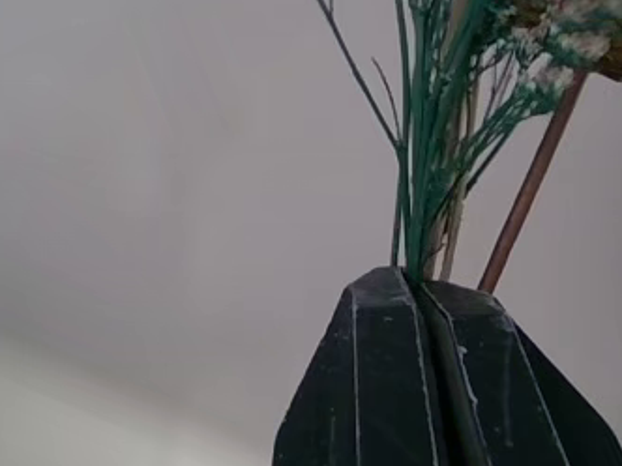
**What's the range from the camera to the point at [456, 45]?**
4.1 in.

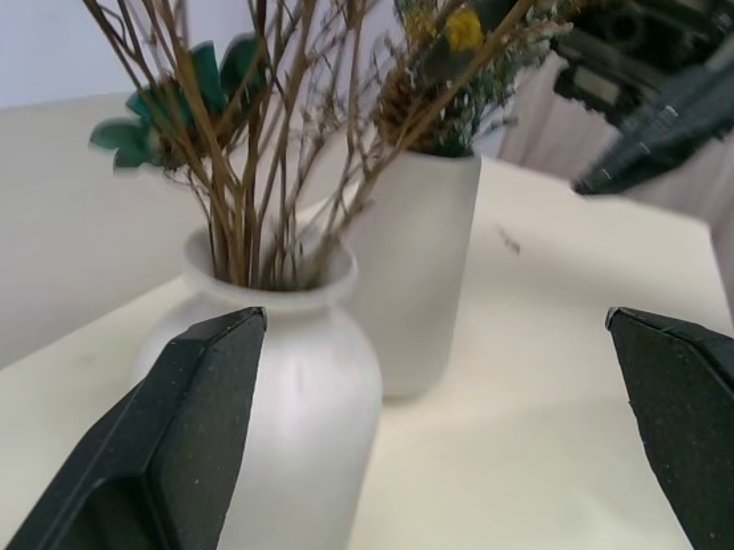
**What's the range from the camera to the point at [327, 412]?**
5.7 in.

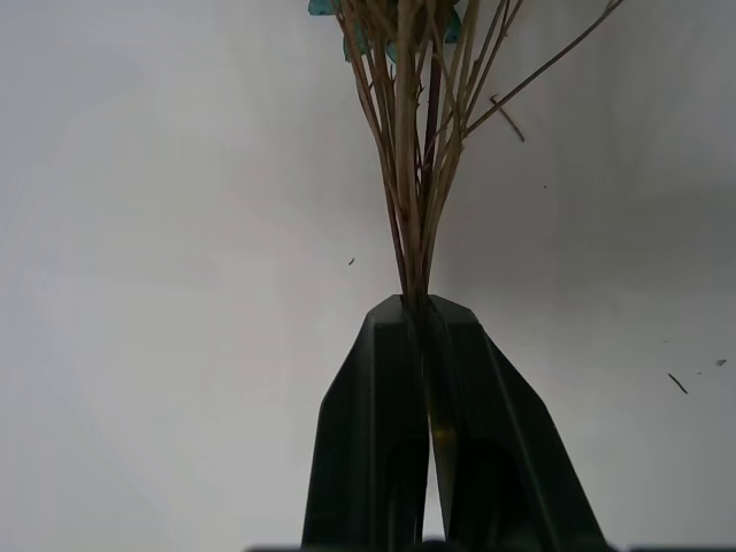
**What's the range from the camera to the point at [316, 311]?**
6.2 in.

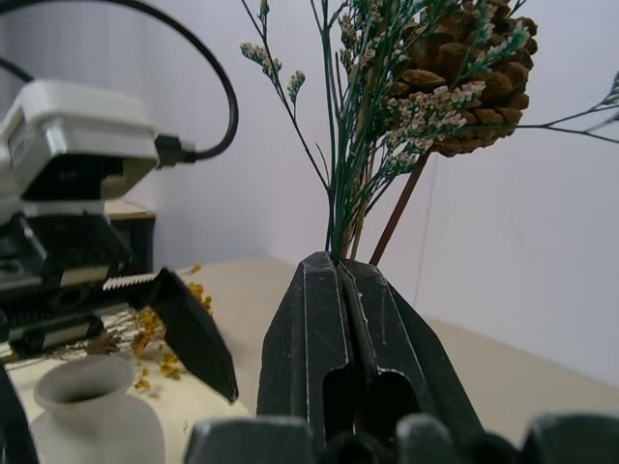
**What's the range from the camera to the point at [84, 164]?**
5.5 in.

